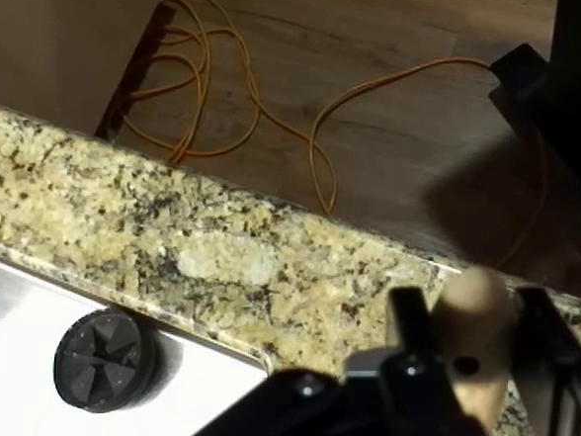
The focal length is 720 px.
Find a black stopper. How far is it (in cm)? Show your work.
Pixel: (108, 352)
Opposite edges: (54, 360), (156, 360)
Span in pixels = 156 - 54 = 102 px
Real span ≈ 8.4 cm
Depth = focal length · real span / span in pixels = 720 · 8.4 / 102 = 59.3 cm
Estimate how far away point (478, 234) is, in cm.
129.7
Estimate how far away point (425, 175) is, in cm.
134.0
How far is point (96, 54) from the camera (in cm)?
131.9
